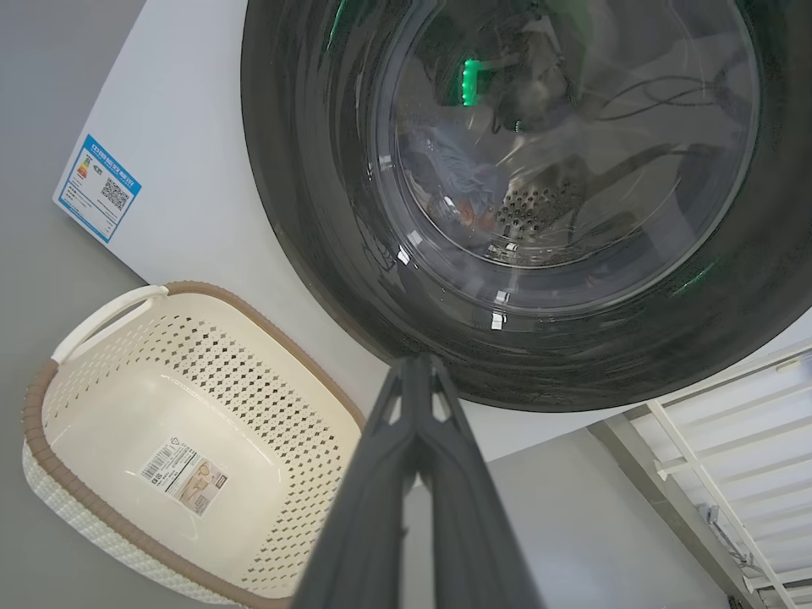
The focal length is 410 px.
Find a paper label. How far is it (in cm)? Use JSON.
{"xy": [179, 472], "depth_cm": 40.5}
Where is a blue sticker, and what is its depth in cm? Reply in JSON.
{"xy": [101, 189], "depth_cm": 39.6}
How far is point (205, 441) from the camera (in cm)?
43.9
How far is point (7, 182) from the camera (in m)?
0.407
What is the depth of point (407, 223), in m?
0.380
